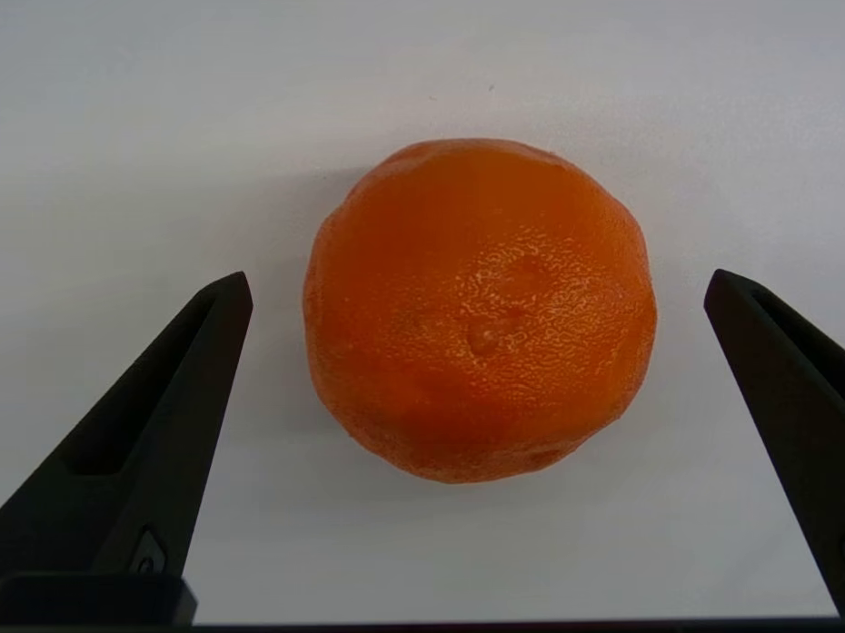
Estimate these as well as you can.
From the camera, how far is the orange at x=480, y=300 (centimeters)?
about 9.5 cm
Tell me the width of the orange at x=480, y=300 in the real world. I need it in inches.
about 2.5 in
